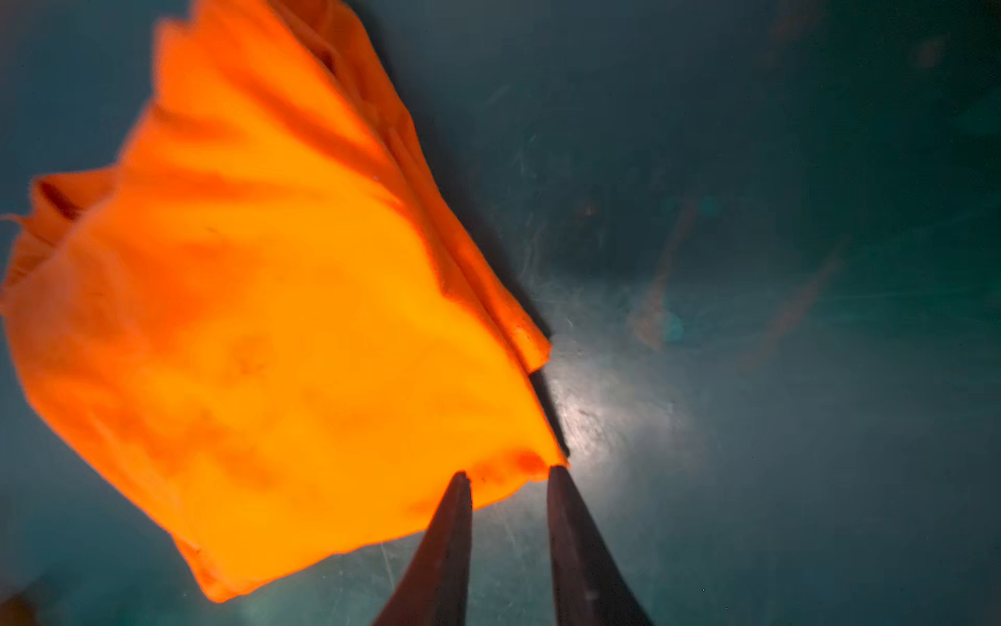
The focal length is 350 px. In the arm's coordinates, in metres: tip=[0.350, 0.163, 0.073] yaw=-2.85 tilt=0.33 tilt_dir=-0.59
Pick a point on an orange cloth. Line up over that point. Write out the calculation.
Orange cloth: pixel (276, 346)
Spot straight below the gripper: (521, 406)
Gap right in the image ≈ -0.102 m
Gap up in the image ≈ 0.020 m
Image right, in the arm's axes = (cos(yaw), sin(yaw)) = (cos(-2.85), sin(-2.85)) = (-0.958, -0.287)
Image up, in the arm's axes = (-sin(yaw), cos(yaw)) = (0.287, -0.958)
Move = gap right × image right + gap up × image up = -0.102 × (-0.958, -0.287) + 0.020 × (0.287, -0.958) = (0.103, 0.010) m
Goal = tip + move = (0.350, 0.163) + (0.103, 0.010) = (0.453, 0.173) m
Length of the move = √(0.103² + 0.010²) = 0.103 m
Already lined up (within 0.02 m)? 0.103 ≥ 0.02, so no
